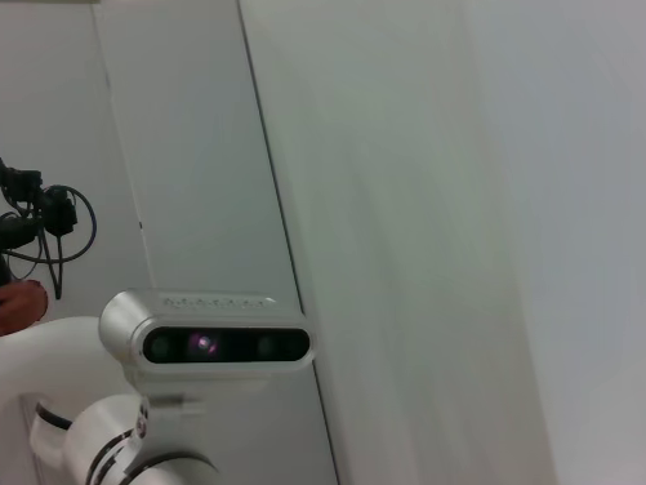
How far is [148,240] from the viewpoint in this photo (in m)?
1.89

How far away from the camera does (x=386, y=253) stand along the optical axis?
4.658 feet

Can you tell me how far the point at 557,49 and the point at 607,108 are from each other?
0.277 feet

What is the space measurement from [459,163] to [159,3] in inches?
44.25

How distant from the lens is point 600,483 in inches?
29.78

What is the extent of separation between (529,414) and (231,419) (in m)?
0.99

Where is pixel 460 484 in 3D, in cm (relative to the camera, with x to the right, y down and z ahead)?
(22.9, 40.2, 129.6)

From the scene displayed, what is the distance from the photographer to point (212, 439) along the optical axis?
1887mm

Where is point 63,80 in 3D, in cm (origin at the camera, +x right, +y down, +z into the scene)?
(-61.4, -38.4, 188.6)

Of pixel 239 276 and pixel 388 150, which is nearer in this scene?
pixel 388 150

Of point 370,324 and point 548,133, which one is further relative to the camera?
point 370,324

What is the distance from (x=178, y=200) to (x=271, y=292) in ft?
1.04

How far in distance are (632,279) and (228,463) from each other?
1.42m

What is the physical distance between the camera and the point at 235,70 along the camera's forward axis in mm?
1953

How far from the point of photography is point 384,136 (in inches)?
52.94

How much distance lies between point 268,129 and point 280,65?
0.21 meters

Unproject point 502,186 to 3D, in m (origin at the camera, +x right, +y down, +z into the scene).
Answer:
(0.191, -0.060, 0.828)

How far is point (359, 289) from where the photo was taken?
61.78 inches

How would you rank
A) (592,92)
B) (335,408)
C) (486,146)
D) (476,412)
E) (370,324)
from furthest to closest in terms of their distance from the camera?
(335,408) > (370,324) > (476,412) > (486,146) > (592,92)

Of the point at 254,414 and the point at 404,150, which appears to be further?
the point at 254,414

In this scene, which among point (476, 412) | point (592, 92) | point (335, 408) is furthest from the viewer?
point (335, 408)

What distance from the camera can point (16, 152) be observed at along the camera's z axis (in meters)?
1.85

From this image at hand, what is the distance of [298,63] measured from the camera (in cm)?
167.7
